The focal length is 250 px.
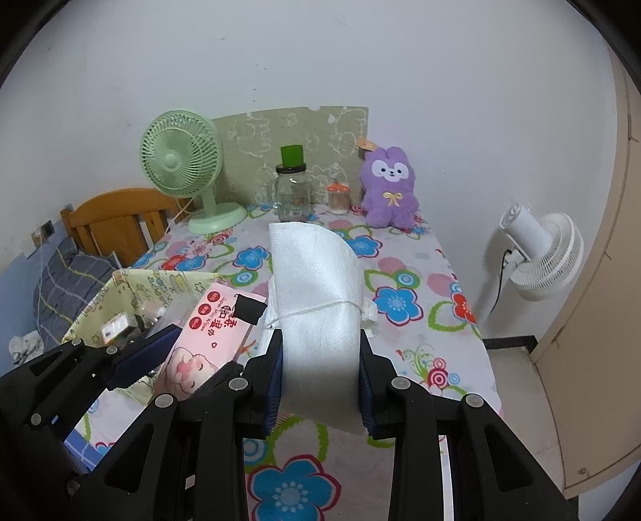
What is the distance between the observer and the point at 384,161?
0.543 meters

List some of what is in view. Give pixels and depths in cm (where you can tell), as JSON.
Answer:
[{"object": "white floor fan", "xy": [540, 256]}, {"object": "wooden chair", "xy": [116, 224], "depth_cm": 76.6}, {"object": "yellow fabric basket", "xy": [132, 280], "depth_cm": 29.1}, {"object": "purple plush bunny", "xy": [390, 188], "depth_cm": 52.6}]

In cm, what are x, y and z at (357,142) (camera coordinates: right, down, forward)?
(10.3, -34.8, 58.1)

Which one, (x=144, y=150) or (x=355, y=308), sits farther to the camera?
(x=144, y=150)

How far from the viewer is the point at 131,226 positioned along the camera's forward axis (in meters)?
0.771

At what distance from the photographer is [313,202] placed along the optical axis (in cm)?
69.9

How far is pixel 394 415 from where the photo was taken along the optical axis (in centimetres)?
6.7

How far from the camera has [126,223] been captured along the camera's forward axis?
2.500 feet

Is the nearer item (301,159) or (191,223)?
(301,159)

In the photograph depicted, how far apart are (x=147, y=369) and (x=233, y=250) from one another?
424 mm

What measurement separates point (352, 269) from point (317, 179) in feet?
1.995

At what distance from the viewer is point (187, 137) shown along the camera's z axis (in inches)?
15.71

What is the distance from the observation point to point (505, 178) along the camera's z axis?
552mm

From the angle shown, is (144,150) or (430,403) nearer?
(430,403)

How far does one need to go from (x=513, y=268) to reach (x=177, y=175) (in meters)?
0.907

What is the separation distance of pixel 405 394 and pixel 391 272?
368 mm

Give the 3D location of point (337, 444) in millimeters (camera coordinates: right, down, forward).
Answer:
(19, 167, 202)

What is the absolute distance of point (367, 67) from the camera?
44.8 centimetres
